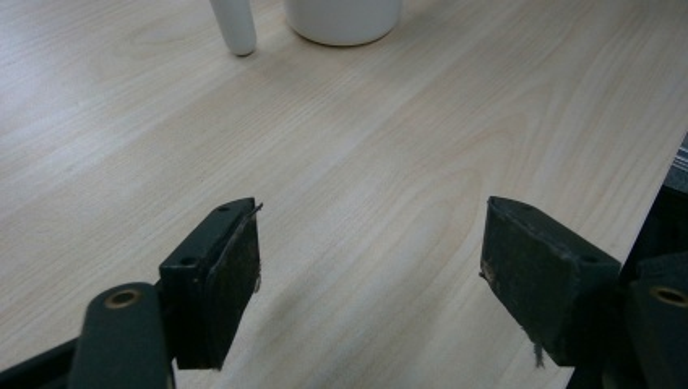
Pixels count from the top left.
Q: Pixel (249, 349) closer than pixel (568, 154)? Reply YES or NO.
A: YES
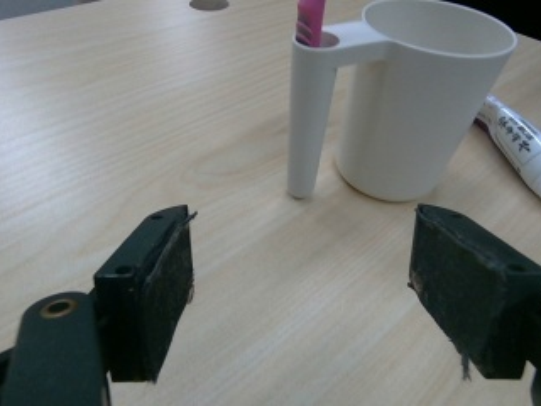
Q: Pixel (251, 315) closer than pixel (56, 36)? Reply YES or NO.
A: YES
